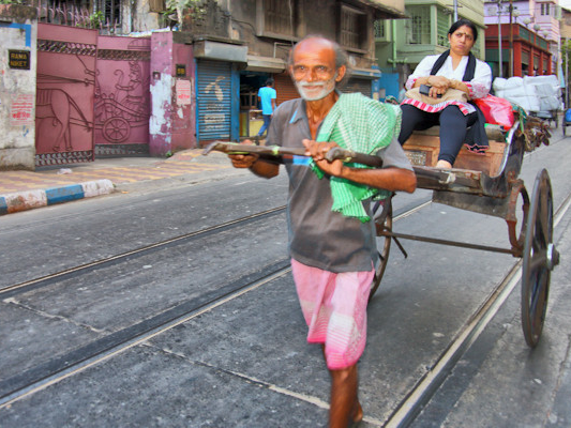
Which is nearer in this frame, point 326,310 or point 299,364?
point 326,310

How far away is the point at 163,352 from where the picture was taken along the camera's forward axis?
3471mm

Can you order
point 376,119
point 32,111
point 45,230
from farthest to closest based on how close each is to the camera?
1. point 32,111
2. point 45,230
3. point 376,119

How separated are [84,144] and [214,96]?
5033 millimetres

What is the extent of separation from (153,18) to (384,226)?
13.8m

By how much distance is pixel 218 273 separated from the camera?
495 centimetres

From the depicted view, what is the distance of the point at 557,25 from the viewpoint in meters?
63.7

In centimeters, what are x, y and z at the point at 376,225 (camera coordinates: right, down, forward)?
(68, 8, 439)

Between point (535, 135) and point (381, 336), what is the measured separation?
229cm

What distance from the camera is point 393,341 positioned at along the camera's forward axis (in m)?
3.69

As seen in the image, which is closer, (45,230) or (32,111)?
(45,230)

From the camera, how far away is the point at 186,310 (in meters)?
4.11

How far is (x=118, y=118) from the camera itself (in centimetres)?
1476

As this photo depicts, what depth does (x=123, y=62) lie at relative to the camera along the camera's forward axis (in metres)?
14.7

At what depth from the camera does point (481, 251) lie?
572 centimetres

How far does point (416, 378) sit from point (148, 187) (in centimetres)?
756

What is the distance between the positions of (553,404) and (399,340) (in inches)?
38.8

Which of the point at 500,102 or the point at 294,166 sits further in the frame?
the point at 500,102

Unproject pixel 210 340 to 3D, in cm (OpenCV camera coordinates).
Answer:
(-46, 78, 364)

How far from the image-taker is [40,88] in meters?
11.4

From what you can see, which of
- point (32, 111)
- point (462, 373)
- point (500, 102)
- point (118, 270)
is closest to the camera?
point (462, 373)

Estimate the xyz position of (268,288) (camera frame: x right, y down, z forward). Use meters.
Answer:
(-0.13, 0.58, 4.63)

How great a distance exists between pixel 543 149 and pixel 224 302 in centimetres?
1449
